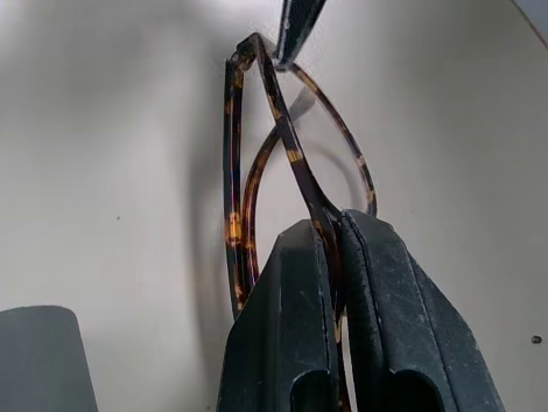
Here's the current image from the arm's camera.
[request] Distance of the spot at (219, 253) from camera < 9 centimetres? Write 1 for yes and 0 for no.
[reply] 0
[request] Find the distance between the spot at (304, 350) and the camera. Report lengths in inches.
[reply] approximately 2.4 inches
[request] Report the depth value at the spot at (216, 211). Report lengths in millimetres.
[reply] approximately 138 millimetres
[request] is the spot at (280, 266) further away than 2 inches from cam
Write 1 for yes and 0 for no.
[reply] 1
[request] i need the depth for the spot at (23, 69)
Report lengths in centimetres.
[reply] approximately 16.8 centimetres
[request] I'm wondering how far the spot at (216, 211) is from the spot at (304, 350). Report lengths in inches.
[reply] approximately 3.2 inches
